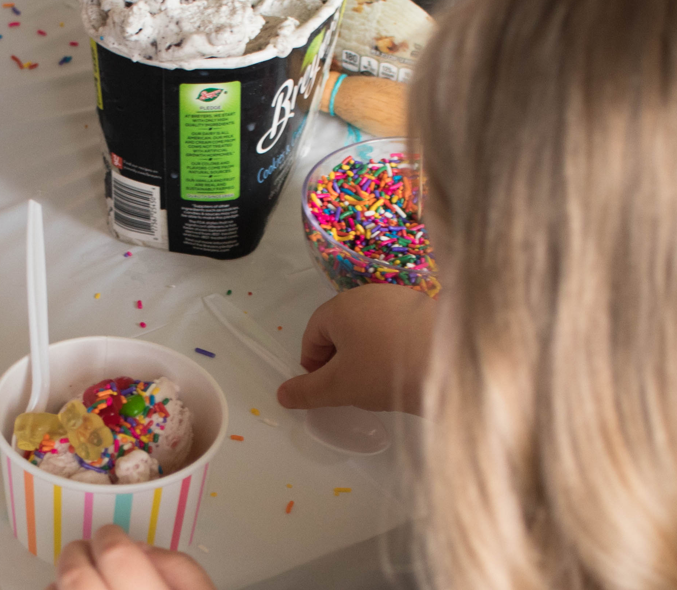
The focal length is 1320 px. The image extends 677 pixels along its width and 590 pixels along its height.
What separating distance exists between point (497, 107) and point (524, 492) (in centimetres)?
15

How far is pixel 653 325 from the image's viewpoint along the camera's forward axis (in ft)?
1.59

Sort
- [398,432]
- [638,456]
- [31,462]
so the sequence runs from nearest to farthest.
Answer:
[638,456] → [31,462] → [398,432]

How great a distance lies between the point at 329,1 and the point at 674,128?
0.45 metres

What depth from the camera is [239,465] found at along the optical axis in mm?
783

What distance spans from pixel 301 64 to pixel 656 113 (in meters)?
0.43

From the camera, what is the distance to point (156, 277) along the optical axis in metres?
0.90

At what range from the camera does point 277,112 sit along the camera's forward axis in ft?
2.86

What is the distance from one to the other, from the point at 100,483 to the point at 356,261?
25 centimetres

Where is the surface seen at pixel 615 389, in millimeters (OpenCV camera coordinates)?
(105, 36, 494)

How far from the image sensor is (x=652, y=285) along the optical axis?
484mm

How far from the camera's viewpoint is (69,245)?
0.92 meters

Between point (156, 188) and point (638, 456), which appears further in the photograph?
point (156, 188)

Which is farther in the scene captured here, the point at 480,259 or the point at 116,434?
the point at 116,434

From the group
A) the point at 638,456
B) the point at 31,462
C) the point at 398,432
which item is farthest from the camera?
the point at 398,432

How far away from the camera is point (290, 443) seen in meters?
0.80

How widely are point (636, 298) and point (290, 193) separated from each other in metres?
0.54

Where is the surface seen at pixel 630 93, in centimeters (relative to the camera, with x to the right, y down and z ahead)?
(11, -7, 48)

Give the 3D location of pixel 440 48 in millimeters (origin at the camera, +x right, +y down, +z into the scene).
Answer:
(42, -101, 553)

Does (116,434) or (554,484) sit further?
(116,434)

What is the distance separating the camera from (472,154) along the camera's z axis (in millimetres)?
523

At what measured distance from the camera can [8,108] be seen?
1033 mm

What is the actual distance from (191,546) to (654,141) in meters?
0.38
